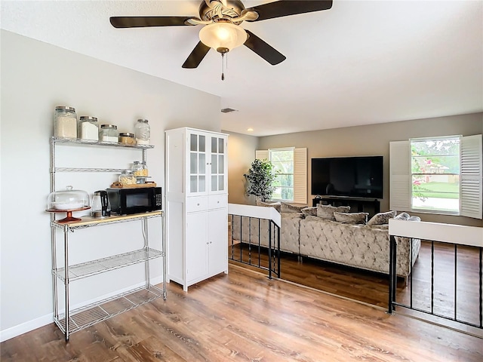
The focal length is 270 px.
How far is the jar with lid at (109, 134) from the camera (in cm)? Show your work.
Endpoints: (99, 133), (118, 133)
Actual span ≈ 19.8 cm
Apparent span = 118 - 99 = 19 px
Depth = focal length · actual span / apparent span = 270 · 19.8 / 19 = 281.4 cm
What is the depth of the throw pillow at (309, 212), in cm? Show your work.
Endpoints: (301, 212), (316, 211)
Actual span ≈ 25.4 cm
Apparent span = √((316 - 301)² + (212 - 211)²) = 15 px
Depth = focal length · actual span / apparent span = 270 · 25.4 / 15 = 457.2 cm
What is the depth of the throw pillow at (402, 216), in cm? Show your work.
Endpoints: (395, 216), (410, 217)
Actual span ≈ 21.6 cm
Apparent span = √((410 - 395)² + (217 - 216)²) = 15 px
Depth = focal length · actual span / apparent span = 270 · 21.6 / 15 = 388.8 cm
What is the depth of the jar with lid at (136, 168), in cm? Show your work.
Endpoints: (137, 160), (137, 177)
Actual span ≈ 18.6 cm
Apparent span = 177 - 160 = 17 px
Depth = focal length · actual span / apparent span = 270 · 18.6 / 17 = 295.4 cm
